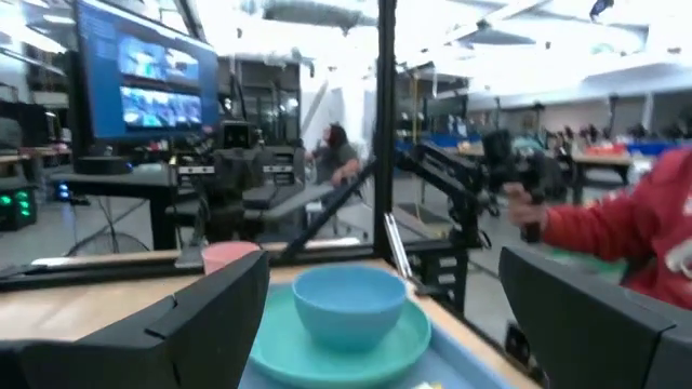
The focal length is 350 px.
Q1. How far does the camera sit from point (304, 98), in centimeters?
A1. 489.4cm.

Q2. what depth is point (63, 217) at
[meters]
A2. About 4.551m from the camera.

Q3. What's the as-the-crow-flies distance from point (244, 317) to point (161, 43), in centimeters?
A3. 149.1cm

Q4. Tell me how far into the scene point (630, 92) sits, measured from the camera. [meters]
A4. Its depth is about 4.372m.

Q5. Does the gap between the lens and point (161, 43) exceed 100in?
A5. Nope

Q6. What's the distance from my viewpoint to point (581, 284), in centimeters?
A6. I'd estimate 7.7cm.

